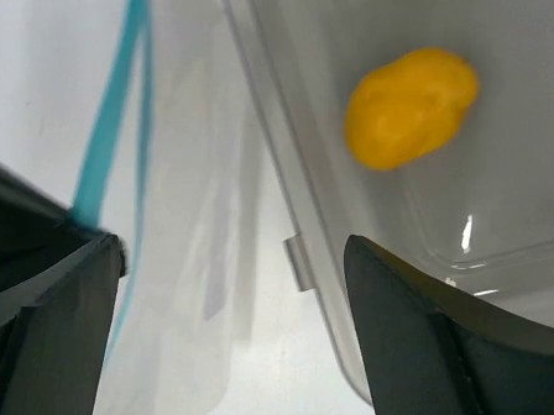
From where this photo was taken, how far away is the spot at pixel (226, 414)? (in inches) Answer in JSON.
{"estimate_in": 16.8}
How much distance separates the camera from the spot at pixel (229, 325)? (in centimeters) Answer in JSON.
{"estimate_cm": 42.0}
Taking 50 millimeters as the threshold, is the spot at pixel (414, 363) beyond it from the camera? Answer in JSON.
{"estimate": true}
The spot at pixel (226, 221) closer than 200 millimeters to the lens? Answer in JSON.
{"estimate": false}
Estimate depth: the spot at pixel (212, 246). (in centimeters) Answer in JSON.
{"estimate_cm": 42.0}
